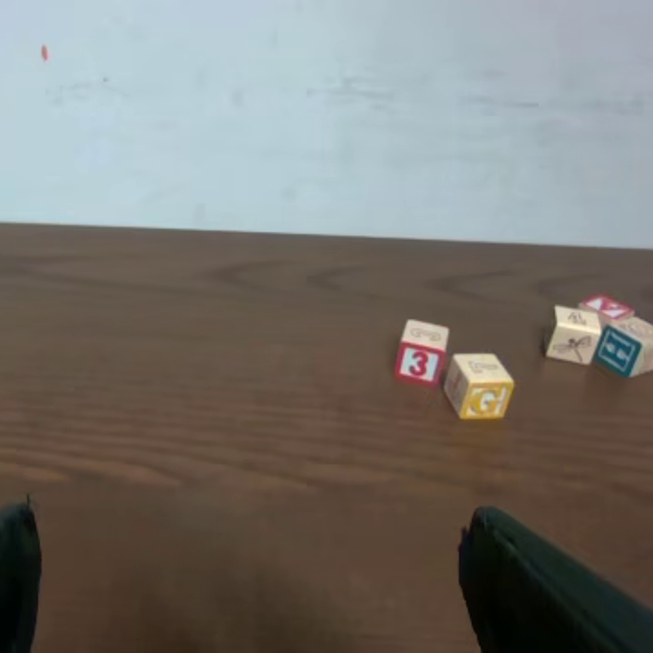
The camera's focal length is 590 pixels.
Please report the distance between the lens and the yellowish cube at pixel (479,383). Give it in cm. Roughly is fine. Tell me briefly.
The yellowish cube at pixel (479,383) lies at roughly 36 cm from the camera.

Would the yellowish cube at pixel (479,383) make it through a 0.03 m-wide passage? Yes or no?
No.

